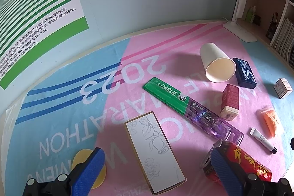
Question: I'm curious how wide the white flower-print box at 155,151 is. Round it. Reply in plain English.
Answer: I'd put it at 5 centimetres.

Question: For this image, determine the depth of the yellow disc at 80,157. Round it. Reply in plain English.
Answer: The yellow disc at 80,157 sits about 21 centimetres away.

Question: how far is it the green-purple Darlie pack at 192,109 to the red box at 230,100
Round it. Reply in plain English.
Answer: About 8 centimetres.

